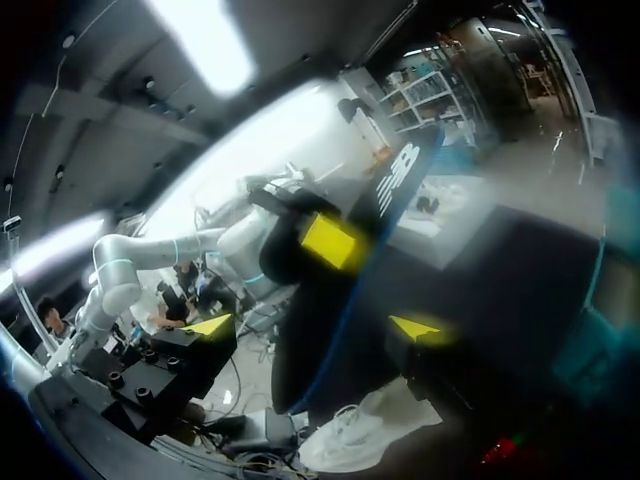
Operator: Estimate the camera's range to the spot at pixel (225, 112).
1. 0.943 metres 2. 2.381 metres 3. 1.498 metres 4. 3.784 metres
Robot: 4. 3.784 metres
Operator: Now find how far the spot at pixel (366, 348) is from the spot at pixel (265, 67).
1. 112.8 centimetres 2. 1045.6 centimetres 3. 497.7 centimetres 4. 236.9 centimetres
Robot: 3. 497.7 centimetres
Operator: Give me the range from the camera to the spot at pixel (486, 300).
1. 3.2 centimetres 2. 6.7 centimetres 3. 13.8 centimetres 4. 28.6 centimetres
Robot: 4. 28.6 centimetres
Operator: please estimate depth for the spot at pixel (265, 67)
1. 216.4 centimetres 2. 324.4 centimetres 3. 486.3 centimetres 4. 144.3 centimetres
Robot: 2. 324.4 centimetres
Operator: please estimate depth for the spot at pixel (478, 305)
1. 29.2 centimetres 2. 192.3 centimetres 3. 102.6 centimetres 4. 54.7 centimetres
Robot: 1. 29.2 centimetres
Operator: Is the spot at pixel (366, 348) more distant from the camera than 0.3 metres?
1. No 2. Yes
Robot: 2. Yes
